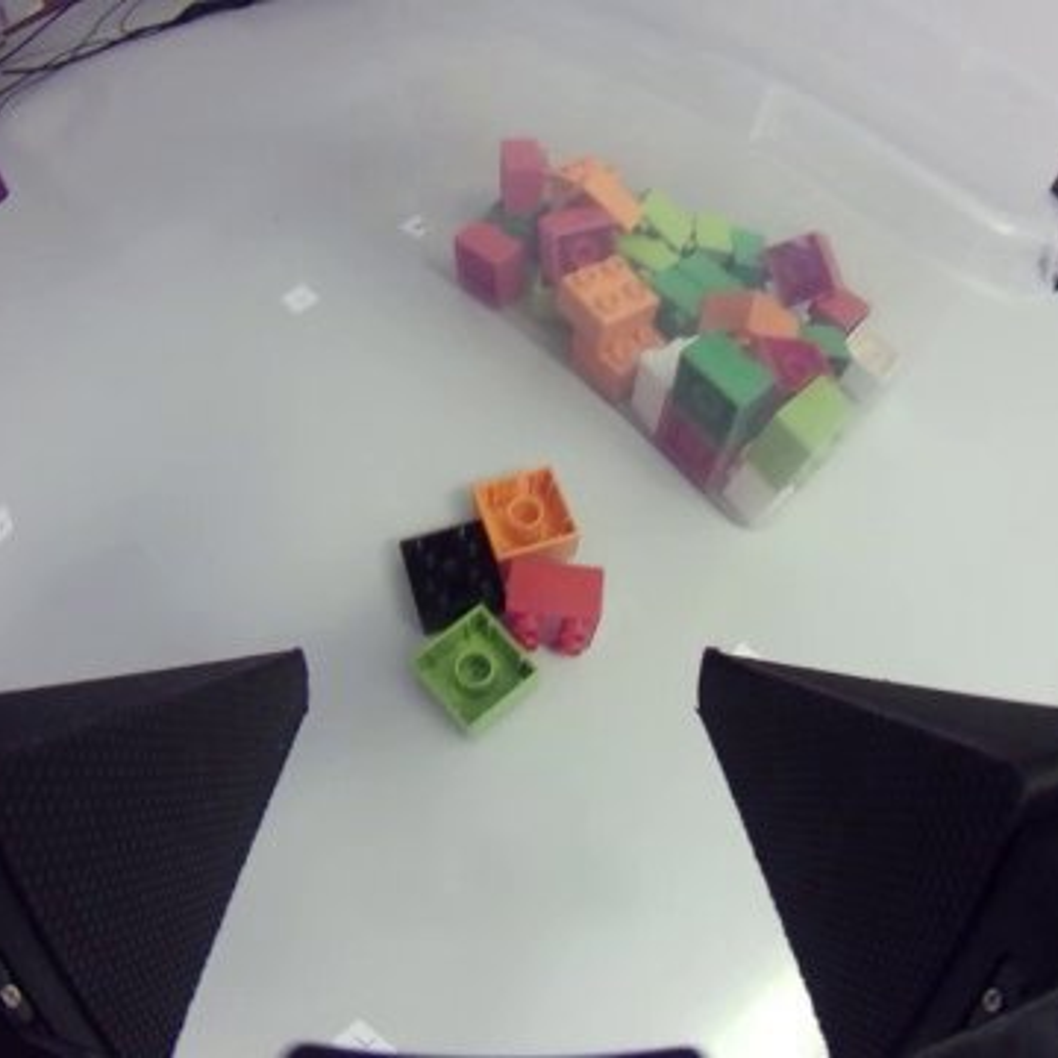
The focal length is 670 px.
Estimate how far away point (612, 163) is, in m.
0.176
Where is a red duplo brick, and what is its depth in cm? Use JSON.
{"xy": [489, 254], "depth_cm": 28.2}
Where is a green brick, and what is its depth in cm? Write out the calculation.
Pixel: (474, 671)
Opposite edges: (445, 633), (504, 706)
Size in the image = sqrt((504 - 445)^2 + (706 - 633)^2) = 94 px
Physical size ≈ 3.2 cm
Depth = focal length * physical size / size in the image = 670 * 3.2 / 94 = 22.8 cm
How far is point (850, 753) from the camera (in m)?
0.062
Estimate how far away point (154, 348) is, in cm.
32.0
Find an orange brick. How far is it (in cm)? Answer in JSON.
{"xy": [606, 298], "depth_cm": 23.3}
